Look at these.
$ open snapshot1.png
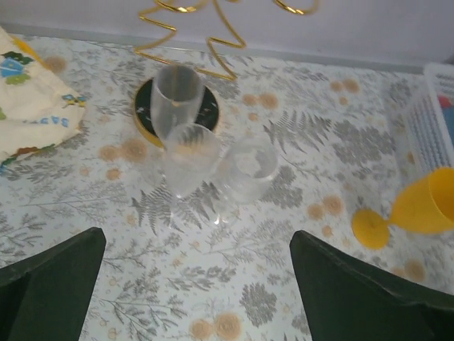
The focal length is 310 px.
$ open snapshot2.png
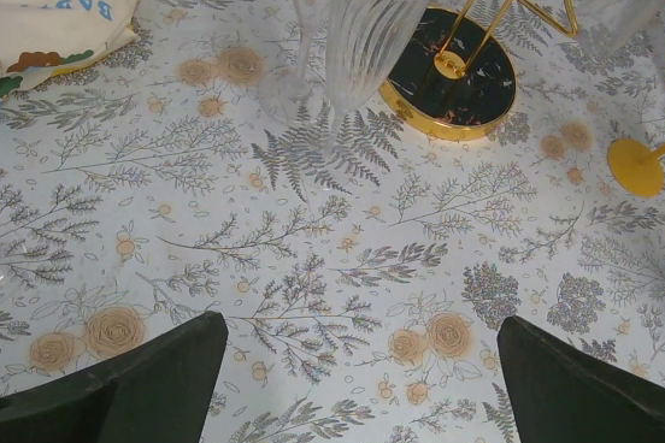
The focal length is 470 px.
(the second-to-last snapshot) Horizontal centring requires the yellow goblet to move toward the left.
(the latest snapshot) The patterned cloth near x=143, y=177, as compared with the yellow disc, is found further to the left in the image.
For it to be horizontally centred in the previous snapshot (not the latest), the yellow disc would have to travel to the left.
